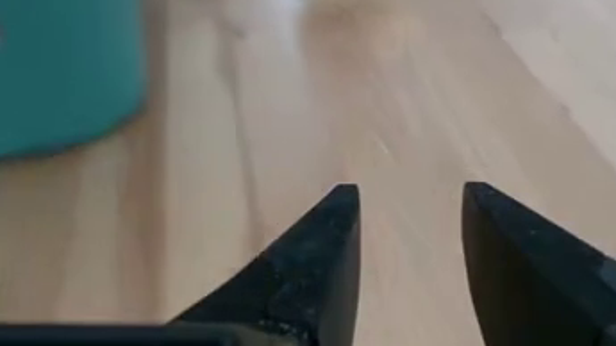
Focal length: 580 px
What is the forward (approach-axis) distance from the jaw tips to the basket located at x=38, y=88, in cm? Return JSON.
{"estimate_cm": 18.3}
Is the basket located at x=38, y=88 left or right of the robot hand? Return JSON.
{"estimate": "left"}
